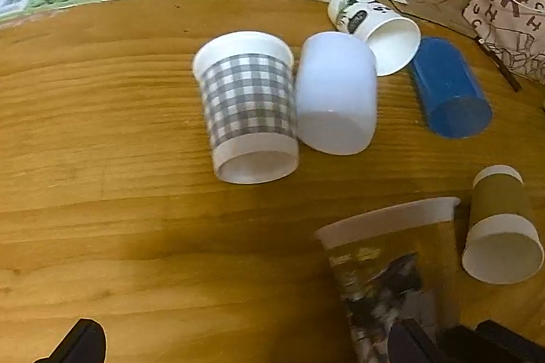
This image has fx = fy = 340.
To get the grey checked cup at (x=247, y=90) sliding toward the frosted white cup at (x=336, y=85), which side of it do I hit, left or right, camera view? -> Left.
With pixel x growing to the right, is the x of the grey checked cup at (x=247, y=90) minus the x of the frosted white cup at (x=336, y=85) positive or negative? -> Negative.
